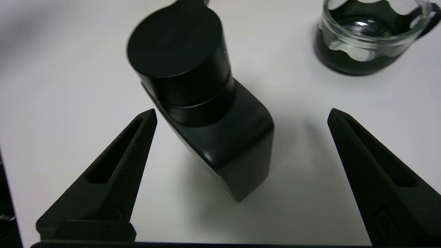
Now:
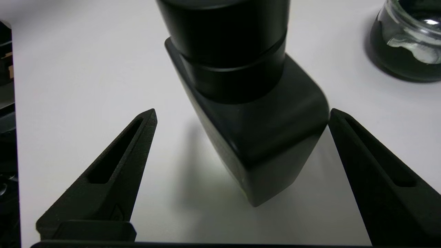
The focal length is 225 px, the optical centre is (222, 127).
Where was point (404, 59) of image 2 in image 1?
[343, 59]
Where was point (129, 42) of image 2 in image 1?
[101, 67]
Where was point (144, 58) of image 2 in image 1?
[118, 81]
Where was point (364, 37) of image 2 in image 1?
[312, 40]
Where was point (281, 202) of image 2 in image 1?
[260, 194]
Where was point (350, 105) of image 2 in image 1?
[307, 101]
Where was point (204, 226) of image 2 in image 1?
[198, 226]
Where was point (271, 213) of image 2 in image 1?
[253, 204]
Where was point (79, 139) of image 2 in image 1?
[68, 167]
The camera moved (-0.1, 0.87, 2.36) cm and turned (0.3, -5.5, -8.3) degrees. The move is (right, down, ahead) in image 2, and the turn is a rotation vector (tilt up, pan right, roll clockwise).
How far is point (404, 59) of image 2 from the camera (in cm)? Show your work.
Match in image 1: (343, 59)
Lens distortion: small
Corrected for the turn = (343, 59) rotated by (-0.3, 5.5, 8.3) degrees = (381, 77)
Shift in x = 381 - 404 = -23 px
Pixels from centre = 381 - 222 = 159 px
Depth = (focal length * move right - pixels from centre * move ahead) / shift = (225 * (-0.1) - 159 * 2.36) / (-23) = (-22.5 - 375.24) / (-23) = -397.74 / (-23) = 17.3 cm
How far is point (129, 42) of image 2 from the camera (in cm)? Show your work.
Match in image 1: (101, 67)
Lens distortion: small
Corrected for the turn = (101, 67) rotated by (-0.3, 5.5, 8.3) degrees = (137, 56)
Shift in y = 56 - 42 = 14 px
Pixels from centre = 56 - 127 = -71 px
Depth = (focal length * move down - pixels from centre * move ahead) / shift = (225 * 0.87 - (-71) * 2.36) / 14 = (195.75 - (-167.56)) / 14 = 363.31 / 14 = 26.0 cm
